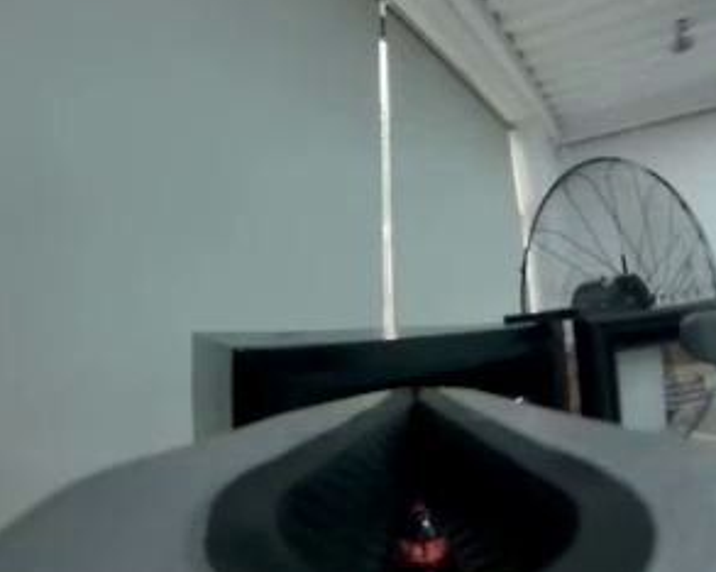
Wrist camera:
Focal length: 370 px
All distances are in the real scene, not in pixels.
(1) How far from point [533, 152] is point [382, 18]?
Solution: 1.846 meters
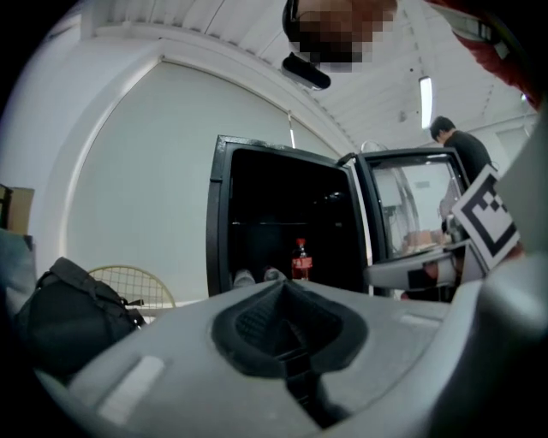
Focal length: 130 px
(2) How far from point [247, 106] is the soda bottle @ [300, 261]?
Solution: 1.569 meters
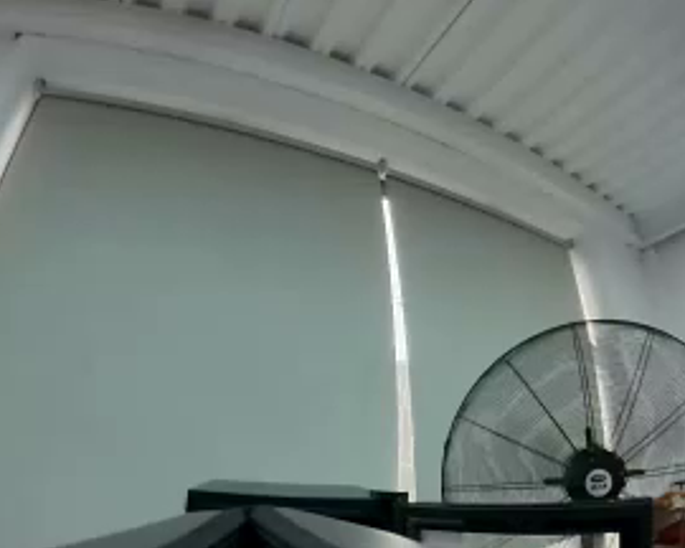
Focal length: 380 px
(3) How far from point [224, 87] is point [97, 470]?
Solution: 1.680 meters
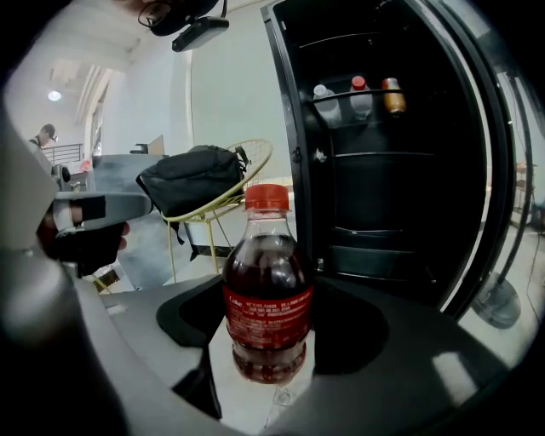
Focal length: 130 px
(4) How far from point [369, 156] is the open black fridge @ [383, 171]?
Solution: 0.082 meters
